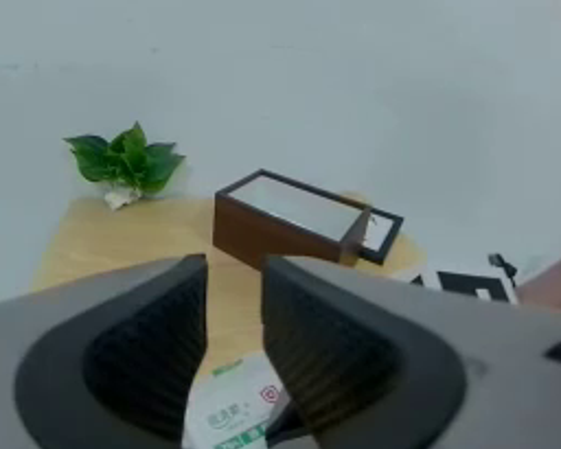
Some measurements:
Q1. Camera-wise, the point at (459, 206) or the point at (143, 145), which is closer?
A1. the point at (143, 145)

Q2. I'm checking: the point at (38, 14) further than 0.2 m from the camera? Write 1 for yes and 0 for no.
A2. 1

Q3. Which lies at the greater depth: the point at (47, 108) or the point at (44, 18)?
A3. the point at (47, 108)

